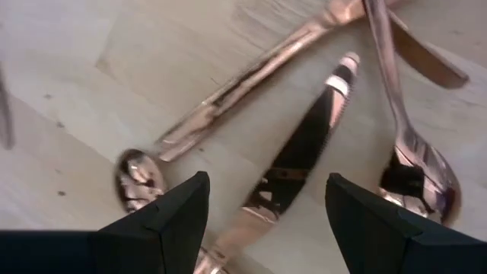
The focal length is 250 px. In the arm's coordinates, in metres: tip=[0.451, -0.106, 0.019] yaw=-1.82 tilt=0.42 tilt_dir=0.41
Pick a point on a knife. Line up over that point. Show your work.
Knife: at (293, 164)
Going straight down, the gripper lands at: (272, 175)
Gap right in the image: about 0.010 m
Gap up in the image: about 0.006 m
Image right, in the arm's axes = (cos(yaw), sin(yaw)) = (cos(-1.82), sin(-1.82)) = (-0.247, -0.969)
Image up, in the arm's axes = (-sin(yaw), cos(yaw)) = (0.969, -0.247)
Move = gap right * image right + gap up * image up = 0.010 * (-0.247, -0.969) + 0.006 * (0.969, -0.247) = (0.003, -0.011) m
New position = tip + move = (0.451, -0.106) + (0.003, -0.011) = (0.454, -0.117) m
Length of the move = sqrt(0.003^2 + (-0.011)^2) = 0.011 m
Lined up before the move (within 0.02 m)? 0.011 < 0.02, so yes
